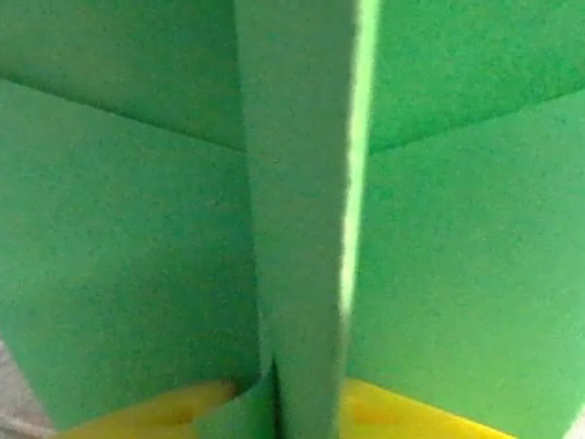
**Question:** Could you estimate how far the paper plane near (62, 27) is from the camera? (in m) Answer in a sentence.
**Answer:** I'd say 0.073 meters.

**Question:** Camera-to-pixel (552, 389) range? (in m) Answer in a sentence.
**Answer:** The camera is 0.096 meters from pixel (552, 389).

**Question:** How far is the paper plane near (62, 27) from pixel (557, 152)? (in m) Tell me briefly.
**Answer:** Best guess: 0.054 meters.

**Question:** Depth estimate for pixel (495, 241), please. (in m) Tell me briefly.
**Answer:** Looks like 0.084 meters.

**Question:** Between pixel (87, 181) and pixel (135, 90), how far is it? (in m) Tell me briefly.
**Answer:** Looks like 0.011 meters.

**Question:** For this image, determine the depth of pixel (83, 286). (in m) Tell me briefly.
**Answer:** Roughly 0.083 meters from the viewpoint.

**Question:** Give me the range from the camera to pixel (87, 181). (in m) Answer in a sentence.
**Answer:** The depth is 0.079 meters.

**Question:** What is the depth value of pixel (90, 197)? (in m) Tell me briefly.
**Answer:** About 0.079 meters from the camera.

